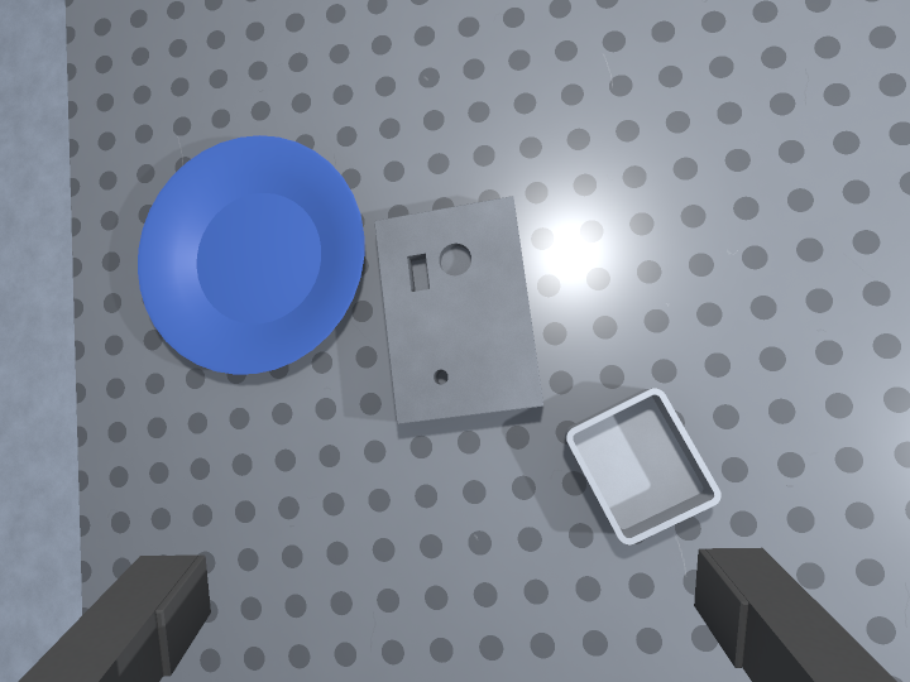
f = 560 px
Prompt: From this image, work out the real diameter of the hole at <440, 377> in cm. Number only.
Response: 1.1

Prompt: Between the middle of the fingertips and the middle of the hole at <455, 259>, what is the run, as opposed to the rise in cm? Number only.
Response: 13.7

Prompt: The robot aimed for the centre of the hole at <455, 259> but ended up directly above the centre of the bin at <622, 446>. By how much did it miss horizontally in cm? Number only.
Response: 18.7

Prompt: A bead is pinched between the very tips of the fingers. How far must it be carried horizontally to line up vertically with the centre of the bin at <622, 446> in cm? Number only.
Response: 7.8

